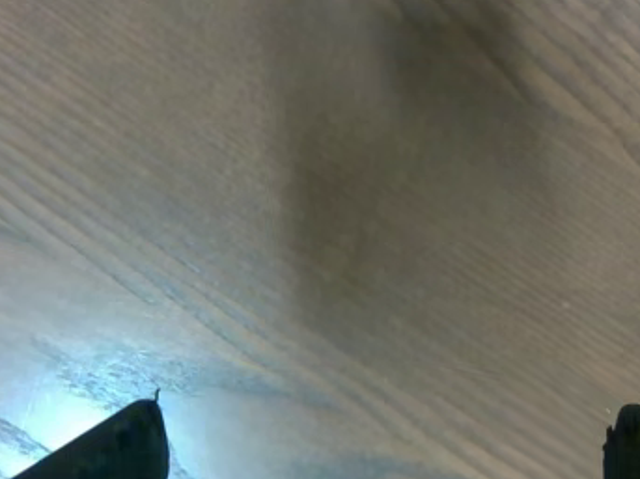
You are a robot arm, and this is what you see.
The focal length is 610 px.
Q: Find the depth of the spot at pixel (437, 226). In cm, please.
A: 29.6 cm
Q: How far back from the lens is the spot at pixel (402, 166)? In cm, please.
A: 29.6 cm
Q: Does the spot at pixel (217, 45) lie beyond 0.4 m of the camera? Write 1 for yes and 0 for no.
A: 0
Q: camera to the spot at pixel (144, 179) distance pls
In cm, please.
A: 28.1 cm
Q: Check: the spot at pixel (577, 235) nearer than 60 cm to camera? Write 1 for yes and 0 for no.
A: 1
